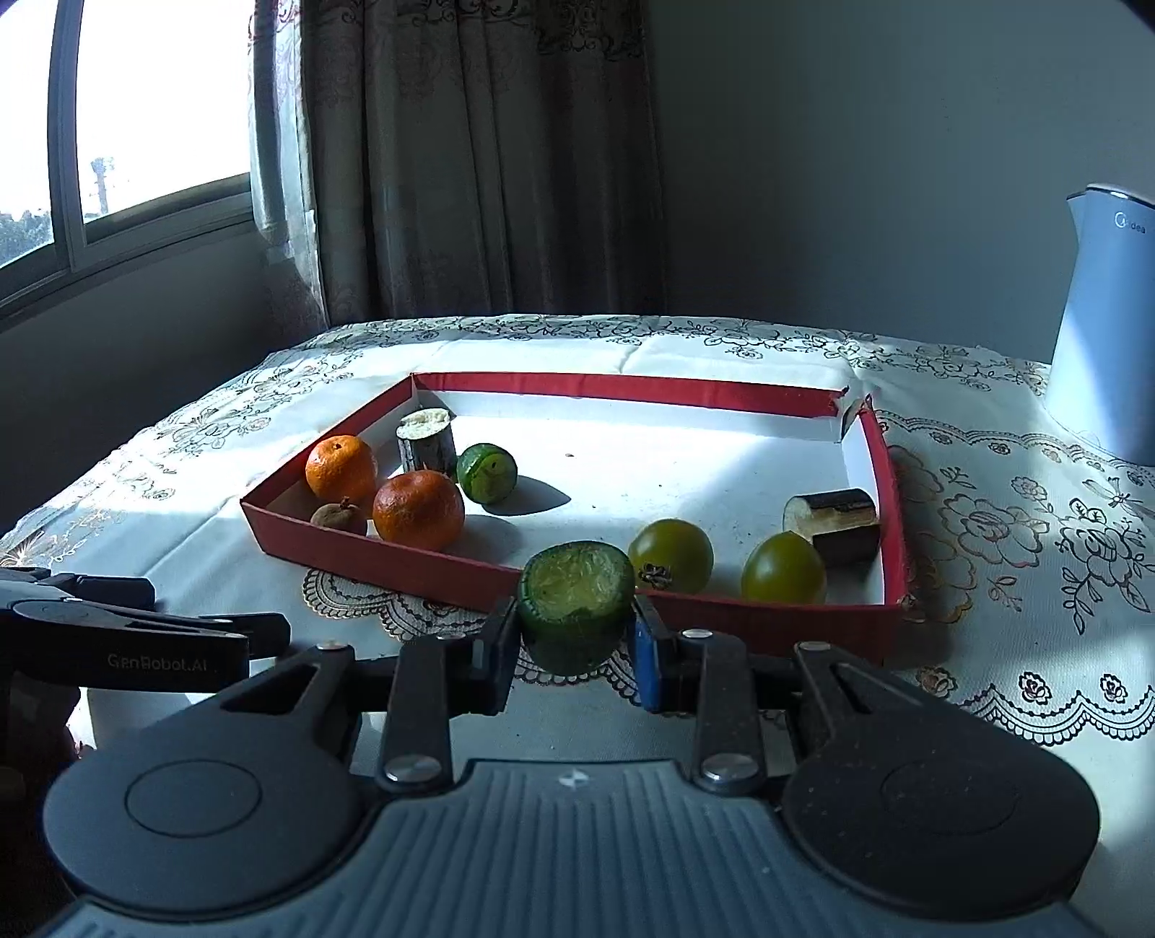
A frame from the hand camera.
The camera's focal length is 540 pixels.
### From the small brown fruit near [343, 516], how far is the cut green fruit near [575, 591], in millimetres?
165 millimetres

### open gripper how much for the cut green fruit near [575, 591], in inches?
1.1 inches

